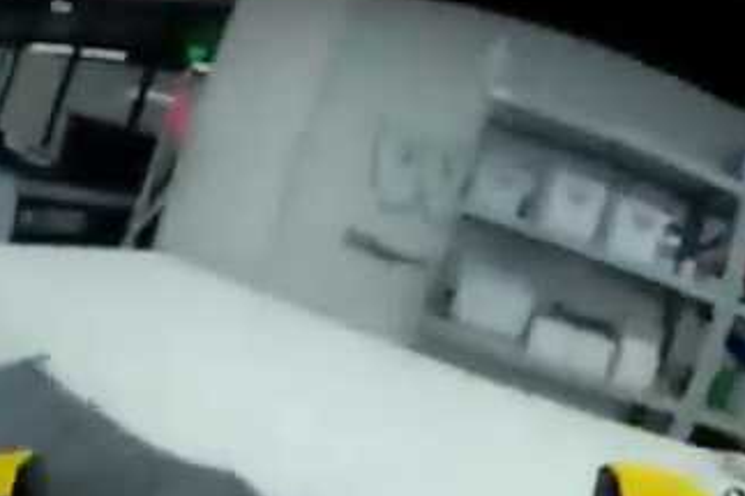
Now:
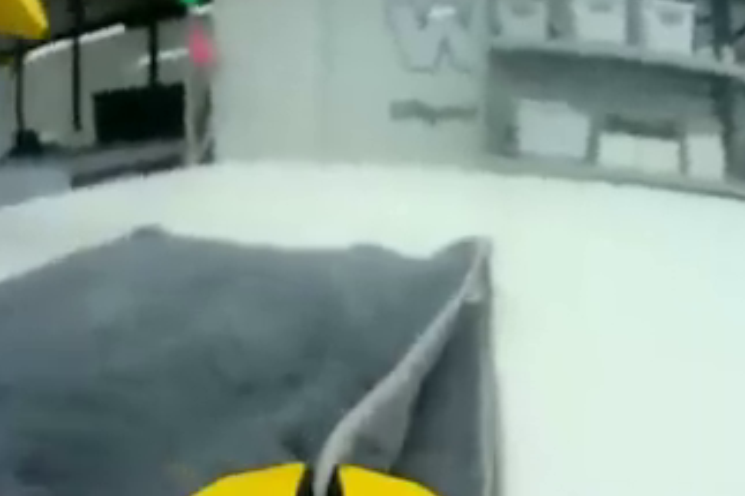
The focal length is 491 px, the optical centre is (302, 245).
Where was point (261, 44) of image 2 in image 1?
[242, 131]
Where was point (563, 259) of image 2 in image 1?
out of view
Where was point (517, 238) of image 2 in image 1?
out of view
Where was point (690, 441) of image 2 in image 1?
out of view
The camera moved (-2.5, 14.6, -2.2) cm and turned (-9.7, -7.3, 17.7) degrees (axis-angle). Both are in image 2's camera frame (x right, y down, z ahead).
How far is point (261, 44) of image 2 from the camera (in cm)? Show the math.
In image 1: (242, 131)
Lens distortion: too large to triangulate
Estimated depth: about 281.6 cm
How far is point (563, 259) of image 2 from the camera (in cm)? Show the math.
In image 1: out of view, so can't triangulate
Estimated depth: about 41.2 cm
